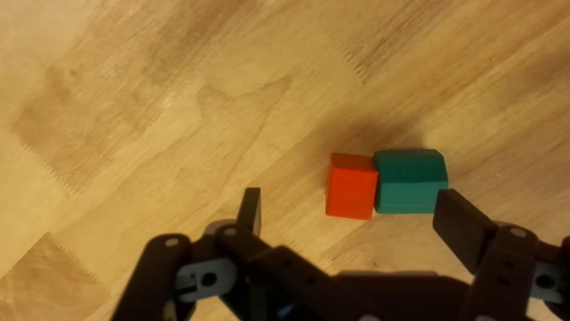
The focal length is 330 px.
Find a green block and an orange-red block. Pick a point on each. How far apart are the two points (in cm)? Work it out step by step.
Green block: pixel (412, 170), depth ~ 19.0 cm
Orange-red block: pixel (353, 172), depth ~ 19.1 cm
Difference across the image ~ 3.4 cm
Depth difference = 19.1 - 19.0 = 0.1 cm
Total distance = sqrt(difference across the image**2 + depth difference**2) = sqrt(3.4**2 + 0.1**2) = 3.4 cm
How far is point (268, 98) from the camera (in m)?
0.218
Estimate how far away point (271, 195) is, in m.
0.239
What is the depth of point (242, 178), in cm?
23.7
